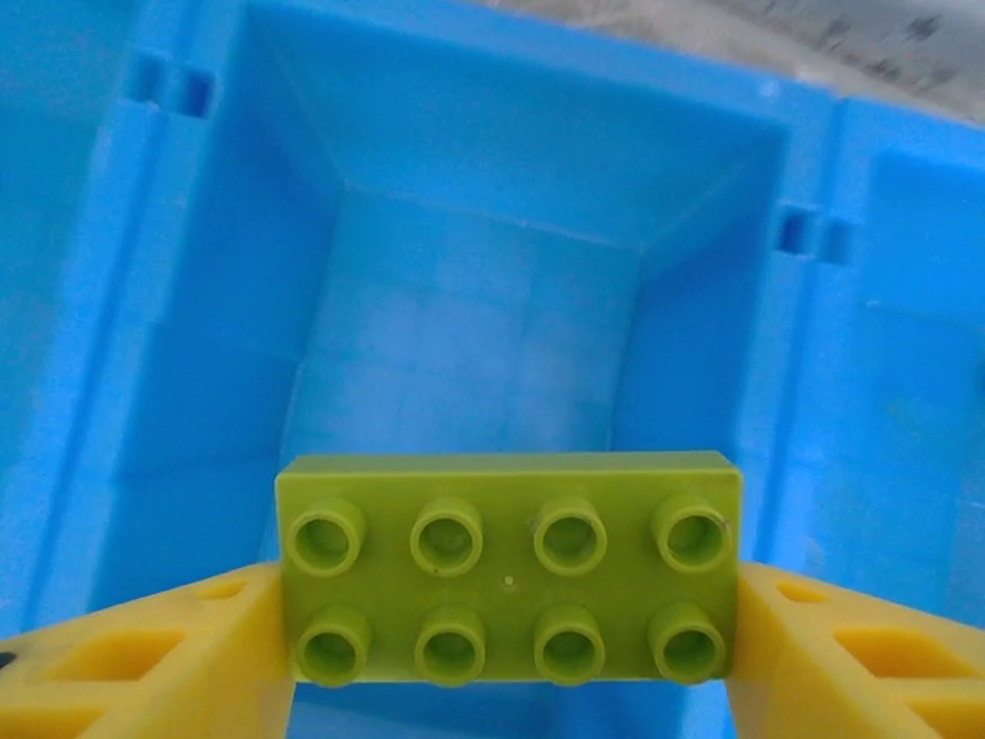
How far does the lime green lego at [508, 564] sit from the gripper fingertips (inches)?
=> 0.5 in
